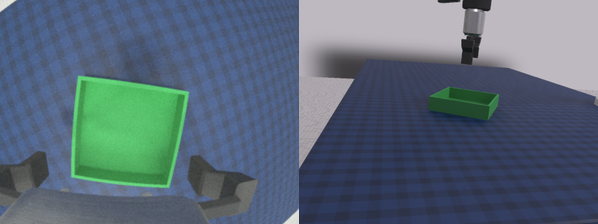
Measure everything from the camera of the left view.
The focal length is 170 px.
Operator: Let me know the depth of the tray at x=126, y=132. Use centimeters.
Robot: Approx. 21.3 centimeters
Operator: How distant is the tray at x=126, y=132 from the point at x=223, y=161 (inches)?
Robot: Approx. 6.4 inches
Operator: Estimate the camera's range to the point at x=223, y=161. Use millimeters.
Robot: Approx. 246 millimeters
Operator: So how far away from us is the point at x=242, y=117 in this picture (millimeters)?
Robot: Approx. 241 millimeters
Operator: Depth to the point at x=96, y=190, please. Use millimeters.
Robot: Approx. 221 millimeters
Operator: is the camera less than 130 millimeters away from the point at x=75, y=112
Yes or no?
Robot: No
